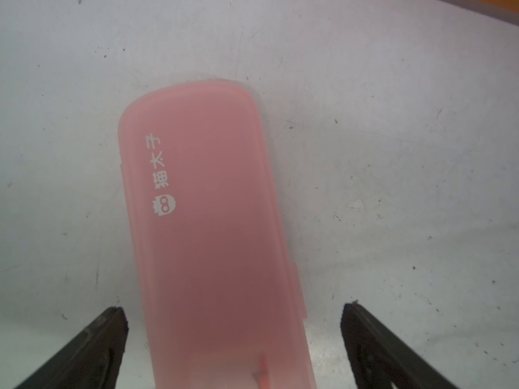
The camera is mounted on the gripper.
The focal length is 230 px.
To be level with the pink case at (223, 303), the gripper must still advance 0.02 meters.
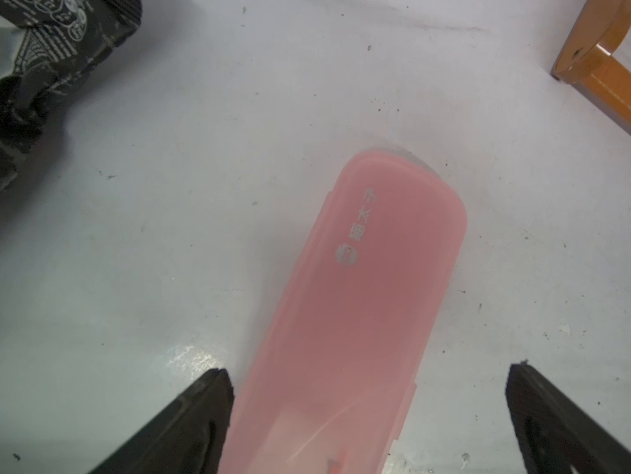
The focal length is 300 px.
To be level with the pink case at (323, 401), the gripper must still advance 0.03 meters.
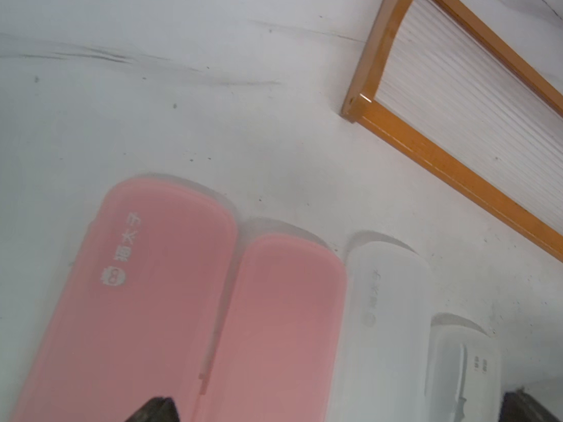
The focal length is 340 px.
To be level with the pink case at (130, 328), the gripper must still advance 0.07 meters.
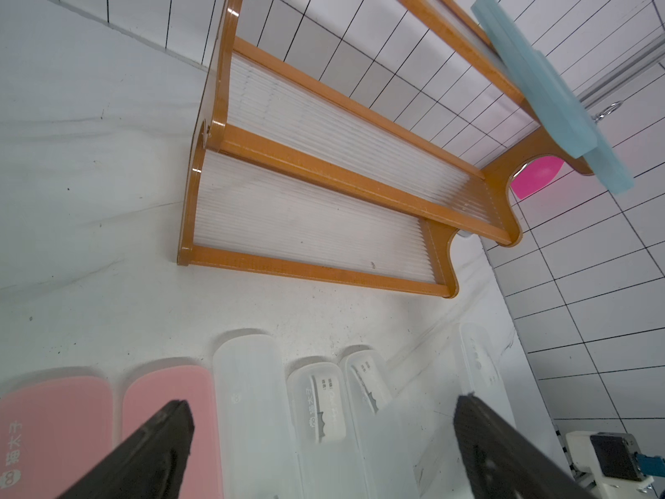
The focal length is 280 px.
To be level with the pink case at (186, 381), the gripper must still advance 0.12 meters.
